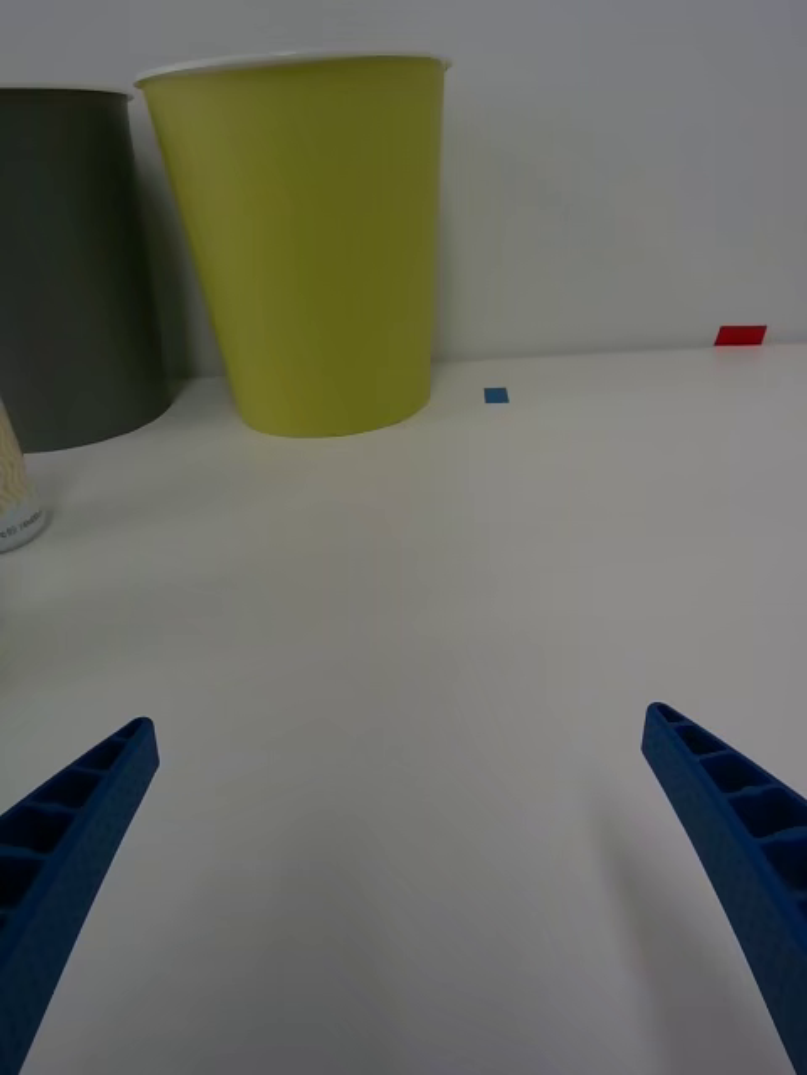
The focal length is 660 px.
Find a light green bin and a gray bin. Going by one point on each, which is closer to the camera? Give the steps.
Light green bin: at (311, 235), depth ≈ 41.0 cm
Gray bin: at (66, 271), depth ≈ 45.1 cm
Compare the depths: 41.0 < 45.1
Closer: light green bin
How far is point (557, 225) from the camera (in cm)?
57.1
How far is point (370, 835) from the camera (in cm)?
20.5
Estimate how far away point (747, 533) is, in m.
0.340
